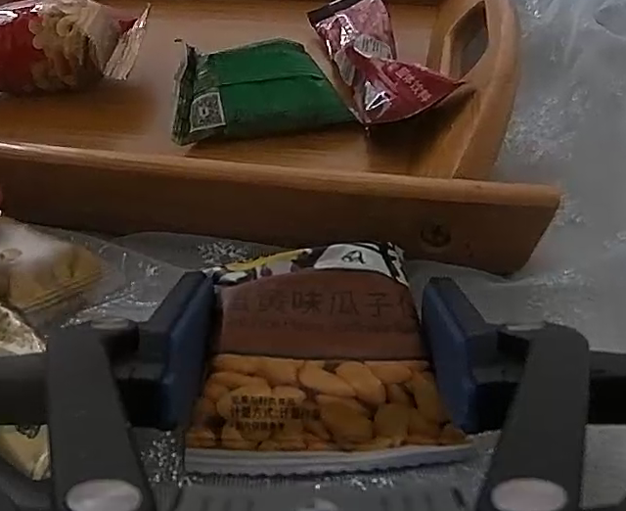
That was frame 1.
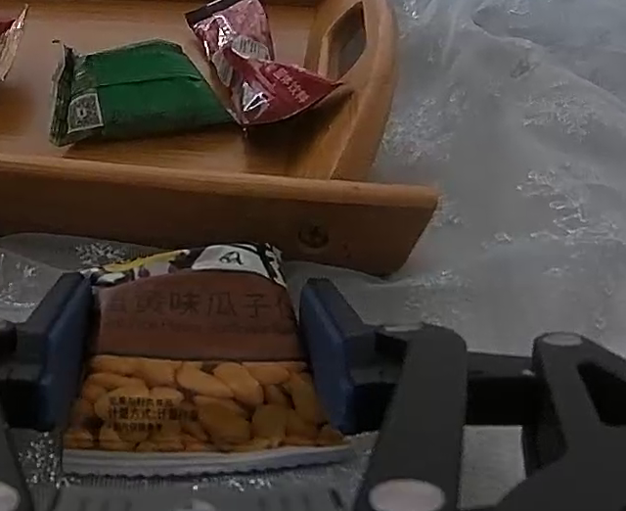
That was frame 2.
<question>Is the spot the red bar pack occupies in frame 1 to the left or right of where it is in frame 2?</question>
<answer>right</answer>
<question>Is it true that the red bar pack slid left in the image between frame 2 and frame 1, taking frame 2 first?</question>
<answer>no</answer>
